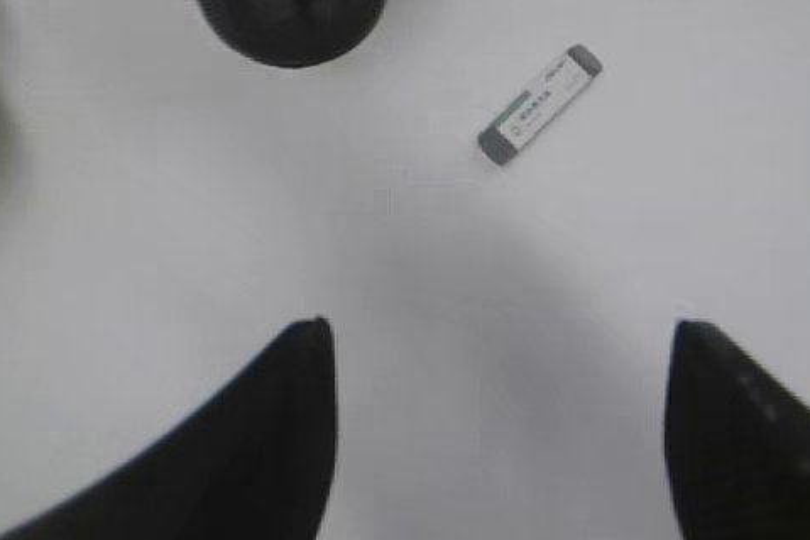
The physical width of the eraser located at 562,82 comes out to 1.6cm.
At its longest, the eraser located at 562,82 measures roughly 5.7cm.
